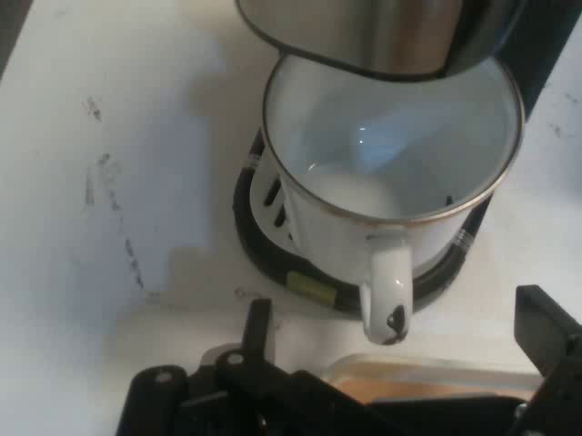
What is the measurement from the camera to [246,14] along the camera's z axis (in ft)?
0.451

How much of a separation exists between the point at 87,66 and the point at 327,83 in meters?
0.172

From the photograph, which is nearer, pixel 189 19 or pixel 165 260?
pixel 165 260

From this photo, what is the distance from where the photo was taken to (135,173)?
29.3 centimetres

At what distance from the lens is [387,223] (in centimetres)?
17.4

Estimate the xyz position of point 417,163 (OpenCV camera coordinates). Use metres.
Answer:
(0.058, -0.025, 0.254)

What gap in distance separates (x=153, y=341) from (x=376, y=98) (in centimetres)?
14.8

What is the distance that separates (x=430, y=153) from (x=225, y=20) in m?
0.168

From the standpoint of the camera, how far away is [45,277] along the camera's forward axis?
0.881 ft

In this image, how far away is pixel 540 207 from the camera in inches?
11.05

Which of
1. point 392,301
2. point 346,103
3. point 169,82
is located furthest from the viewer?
point 169,82

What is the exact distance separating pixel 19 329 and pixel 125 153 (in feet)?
0.336

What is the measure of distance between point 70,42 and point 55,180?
9.6cm

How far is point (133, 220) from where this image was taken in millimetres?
281

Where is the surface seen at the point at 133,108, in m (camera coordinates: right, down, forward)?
(-0.089, -0.061, 0.312)

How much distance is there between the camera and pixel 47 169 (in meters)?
0.295

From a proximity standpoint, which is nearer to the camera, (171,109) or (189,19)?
(171,109)

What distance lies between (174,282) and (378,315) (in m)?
0.118

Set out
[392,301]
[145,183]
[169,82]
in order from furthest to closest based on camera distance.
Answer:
[169,82]
[145,183]
[392,301]

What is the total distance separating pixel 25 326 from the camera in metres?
0.258

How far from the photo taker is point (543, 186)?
28.6 cm

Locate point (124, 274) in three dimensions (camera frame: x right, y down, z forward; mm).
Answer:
(-81, 28, 268)

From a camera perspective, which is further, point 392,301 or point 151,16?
point 151,16
